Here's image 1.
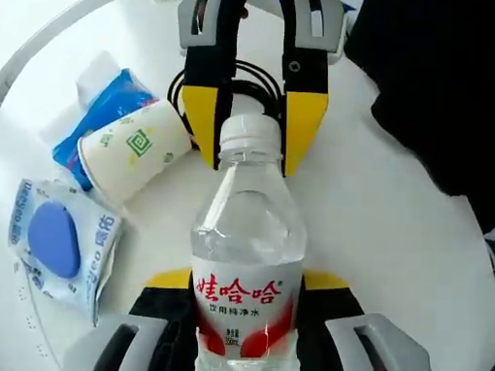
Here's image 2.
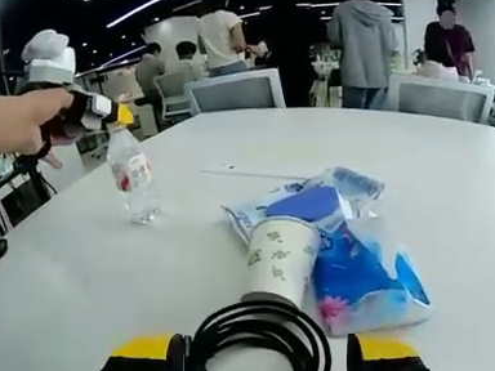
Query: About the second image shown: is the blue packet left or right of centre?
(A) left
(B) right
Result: B
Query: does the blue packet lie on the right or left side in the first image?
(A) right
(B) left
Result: B
